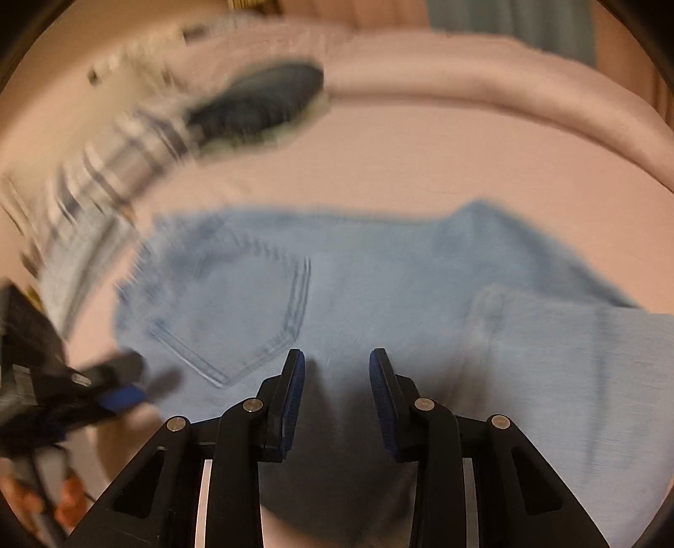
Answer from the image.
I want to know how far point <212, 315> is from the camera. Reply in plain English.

I'd estimate 15 cm.

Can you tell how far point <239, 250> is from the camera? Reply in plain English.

The camera is 17 cm from point <239, 250>.

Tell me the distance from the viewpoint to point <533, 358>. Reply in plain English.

It's 10 cm away.

